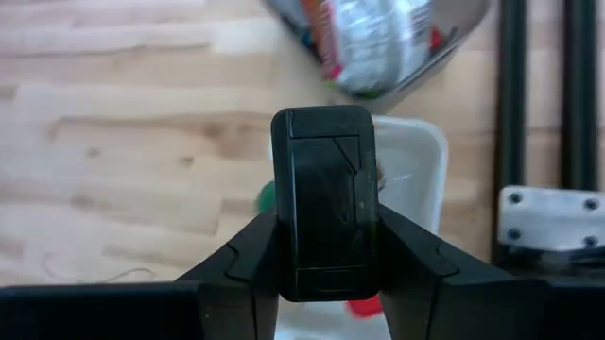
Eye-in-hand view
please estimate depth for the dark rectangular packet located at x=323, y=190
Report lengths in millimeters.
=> 89 millimeters.
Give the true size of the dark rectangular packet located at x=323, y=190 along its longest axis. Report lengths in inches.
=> I make the dark rectangular packet located at x=323, y=190 about 2.2 inches.
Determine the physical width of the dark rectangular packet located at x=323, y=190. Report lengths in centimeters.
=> I'd estimate 3.0 centimeters.
